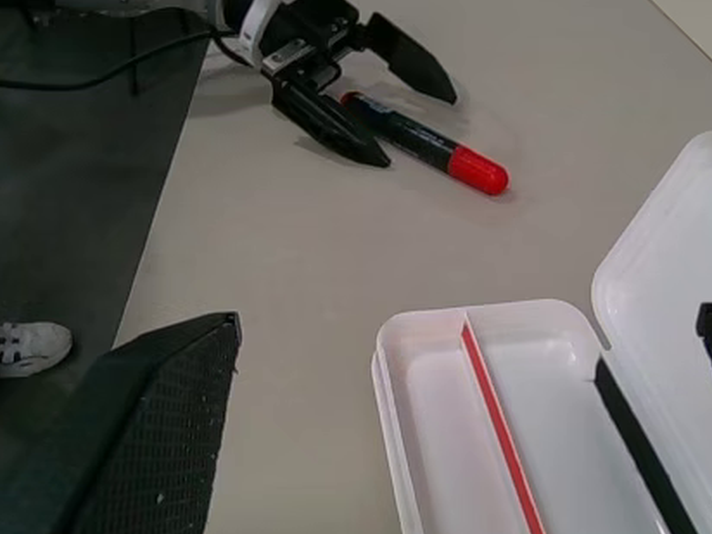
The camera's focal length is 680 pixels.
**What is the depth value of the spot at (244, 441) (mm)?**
255 mm.

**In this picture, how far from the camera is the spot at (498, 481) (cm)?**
23.7 cm.

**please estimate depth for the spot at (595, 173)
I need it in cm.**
39.2 cm.

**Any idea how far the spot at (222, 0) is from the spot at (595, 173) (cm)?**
24.2 cm.

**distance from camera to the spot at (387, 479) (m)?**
0.240 m.

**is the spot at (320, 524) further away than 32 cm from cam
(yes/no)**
No.

